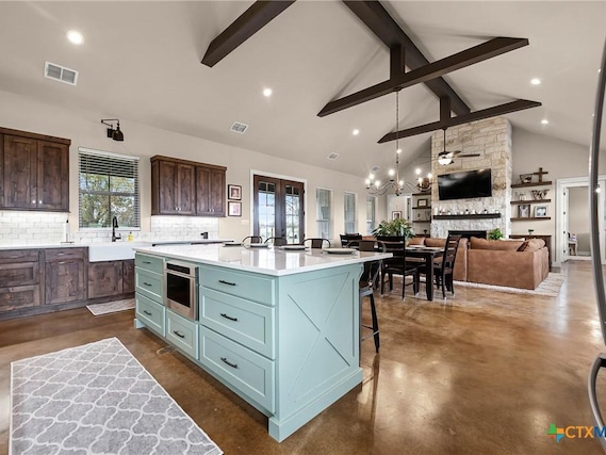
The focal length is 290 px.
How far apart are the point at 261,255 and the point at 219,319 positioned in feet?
2.10

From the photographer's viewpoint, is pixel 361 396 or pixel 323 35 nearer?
pixel 361 396

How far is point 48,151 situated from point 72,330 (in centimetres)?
260

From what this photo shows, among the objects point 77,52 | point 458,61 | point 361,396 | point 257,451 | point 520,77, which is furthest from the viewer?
point 520,77

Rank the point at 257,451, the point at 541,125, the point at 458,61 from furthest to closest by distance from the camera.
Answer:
the point at 541,125 → the point at 458,61 → the point at 257,451

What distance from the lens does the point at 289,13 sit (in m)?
4.02

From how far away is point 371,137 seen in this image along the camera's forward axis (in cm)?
863

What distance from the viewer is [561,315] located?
3795 millimetres

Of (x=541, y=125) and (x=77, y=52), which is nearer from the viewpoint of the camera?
(x=77, y=52)

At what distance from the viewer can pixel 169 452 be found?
149 cm

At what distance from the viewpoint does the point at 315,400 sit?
1.83m

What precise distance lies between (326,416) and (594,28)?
5045 mm

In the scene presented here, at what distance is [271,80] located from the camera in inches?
203

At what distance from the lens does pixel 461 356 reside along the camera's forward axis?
2.65m

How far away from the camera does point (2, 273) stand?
3.49m

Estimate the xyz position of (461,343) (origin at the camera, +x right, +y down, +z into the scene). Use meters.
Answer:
(1.57, 1.16, 2.93)

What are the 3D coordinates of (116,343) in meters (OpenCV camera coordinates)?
(-1.86, 1.15, 2.84)

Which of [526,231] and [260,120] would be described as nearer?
[260,120]

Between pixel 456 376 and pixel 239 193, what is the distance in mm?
5546

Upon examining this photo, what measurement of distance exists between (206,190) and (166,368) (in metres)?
3.91

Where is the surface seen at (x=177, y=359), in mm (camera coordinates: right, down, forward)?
(-1116, 1168, 2541)

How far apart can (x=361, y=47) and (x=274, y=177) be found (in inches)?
140

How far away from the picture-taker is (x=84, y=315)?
3.72m
